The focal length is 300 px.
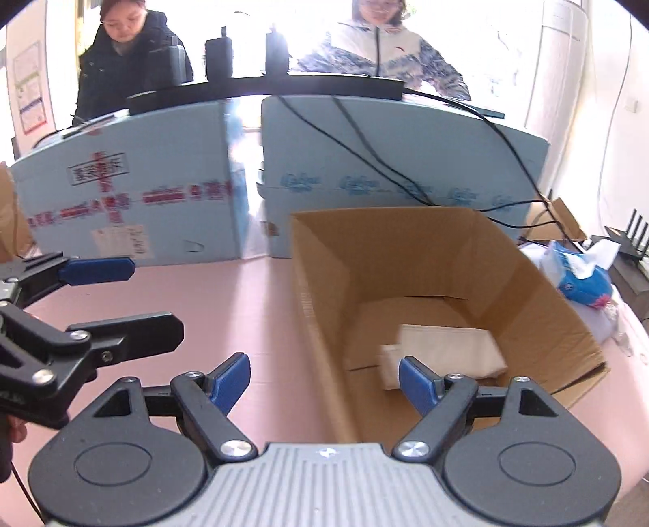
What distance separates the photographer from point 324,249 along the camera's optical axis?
412 mm

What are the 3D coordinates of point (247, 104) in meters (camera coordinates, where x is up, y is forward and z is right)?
(0.269, 0.375, -0.114)

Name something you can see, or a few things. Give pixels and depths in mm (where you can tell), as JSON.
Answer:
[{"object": "folded white shopping bag", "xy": [446, 349], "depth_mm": 349}, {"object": "open cardboard box", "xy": [540, 284], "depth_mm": 339}, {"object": "pink table", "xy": [227, 308], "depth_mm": 442}, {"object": "blue tissue pack", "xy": [584, 276], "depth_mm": 415}, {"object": "router", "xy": [633, 247]}]

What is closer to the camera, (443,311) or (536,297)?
(536,297)

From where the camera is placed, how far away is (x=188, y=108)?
342 mm

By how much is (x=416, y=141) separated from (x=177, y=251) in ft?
1.45

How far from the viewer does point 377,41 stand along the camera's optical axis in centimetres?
85.2

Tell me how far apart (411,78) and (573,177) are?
4.614ft

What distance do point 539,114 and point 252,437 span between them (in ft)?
6.42

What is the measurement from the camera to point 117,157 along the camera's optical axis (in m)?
0.37

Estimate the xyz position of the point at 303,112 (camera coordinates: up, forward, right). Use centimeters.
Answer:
(24.1, 36.6, -3.1)

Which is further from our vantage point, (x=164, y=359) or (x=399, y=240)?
(x=399, y=240)

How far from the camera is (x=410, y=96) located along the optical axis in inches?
15.49

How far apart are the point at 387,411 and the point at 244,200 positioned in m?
0.42

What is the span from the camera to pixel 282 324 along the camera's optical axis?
0.43 meters

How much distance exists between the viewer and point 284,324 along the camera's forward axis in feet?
1.40

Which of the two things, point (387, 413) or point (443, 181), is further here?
point (443, 181)

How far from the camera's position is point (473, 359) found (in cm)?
35.5
